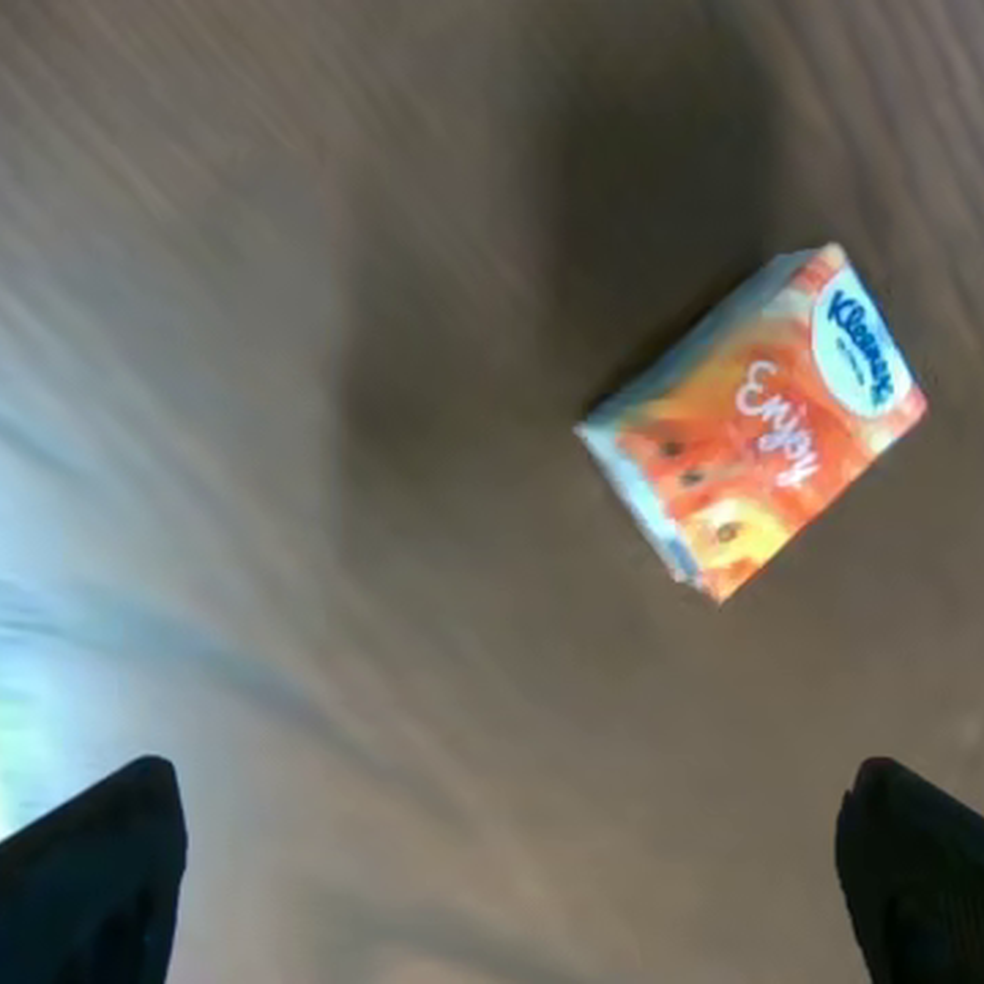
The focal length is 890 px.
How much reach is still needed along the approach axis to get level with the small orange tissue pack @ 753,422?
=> ~115 millimetres
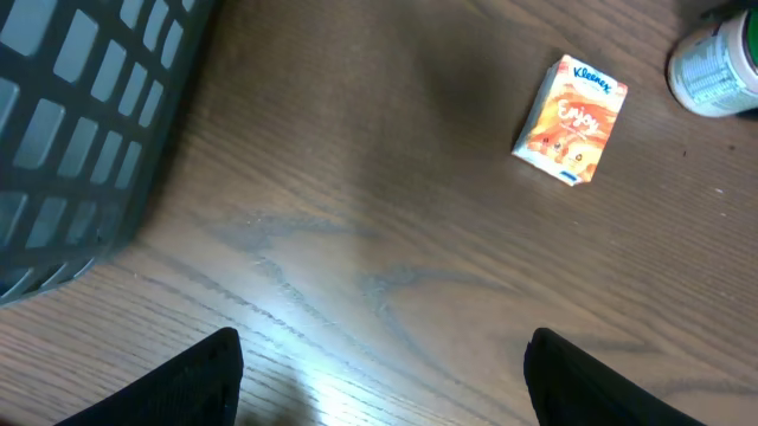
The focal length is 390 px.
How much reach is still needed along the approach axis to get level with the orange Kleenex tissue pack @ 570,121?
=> ~180 millimetres
